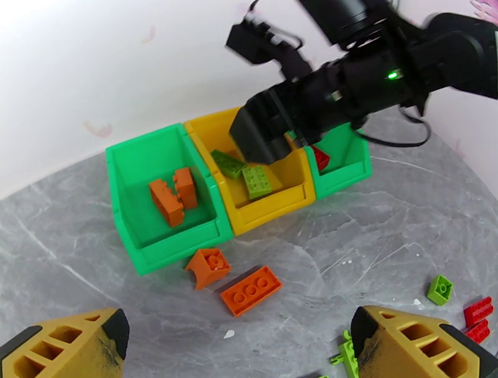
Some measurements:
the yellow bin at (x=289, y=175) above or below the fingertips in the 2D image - above
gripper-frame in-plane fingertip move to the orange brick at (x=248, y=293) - 0.6 centimeters right, then 13.9 centimeters down
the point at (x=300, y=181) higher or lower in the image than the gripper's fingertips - higher
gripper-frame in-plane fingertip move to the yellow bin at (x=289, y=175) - 6.7 centimeters right, then 5.3 centimeters down
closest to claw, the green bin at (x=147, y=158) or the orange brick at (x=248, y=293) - the orange brick
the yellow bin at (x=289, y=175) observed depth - 35.9 centimeters
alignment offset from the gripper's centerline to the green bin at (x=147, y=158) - 14.1 centimeters left, then 3.4 centimeters down
